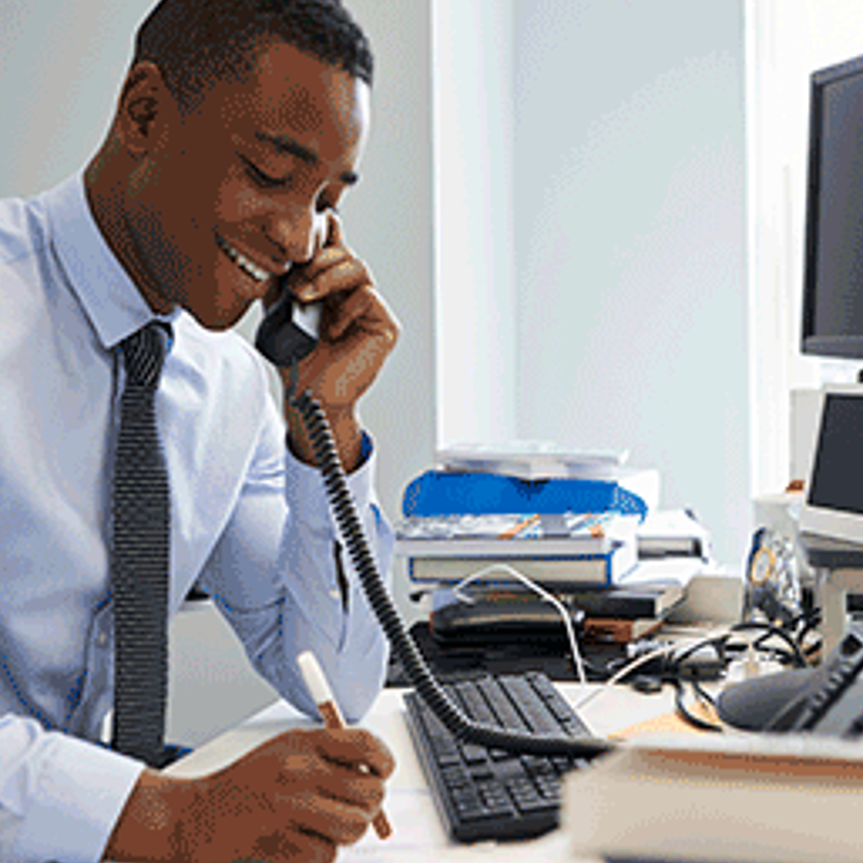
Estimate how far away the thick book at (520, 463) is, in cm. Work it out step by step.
Endpoints: (436, 460), (627, 460)
True span ≈ 24.2 cm
Apparent span = 627 - 436 = 191 px
Focal length ≈ 1450 px
Depth = focal length · true span / apparent span = 1450 · 24.2 / 191 = 183.7 cm
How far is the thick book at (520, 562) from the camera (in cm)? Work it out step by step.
Endpoints: (405, 563), (634, 567)
True span ≈ 26.2 cm
Apparent span = √((634 - 405)² + (567 - 563)²) = 229 px
Depth = focal length · true span / apparent span = 1450 · 26.2 / 229 = 165.9 cm
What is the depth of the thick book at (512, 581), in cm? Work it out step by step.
Endpoints: (436, 589), (686, 589)
True span ≈ 28.4 cm
Apparent span = 686 - 436 = 250 px
Depth = focal length · true span / apparent span = 1450 · 28.4 / 250 = 164.7 cm
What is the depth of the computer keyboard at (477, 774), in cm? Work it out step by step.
Endpoints: (407, 729), (588, 729)
True span ≈ 13.3 cm
Apparent span = 588 - 407 = 181 px
Depth = focal length · true span / apparent span = 1450 · 13.3 / 181 = 106.5 cm
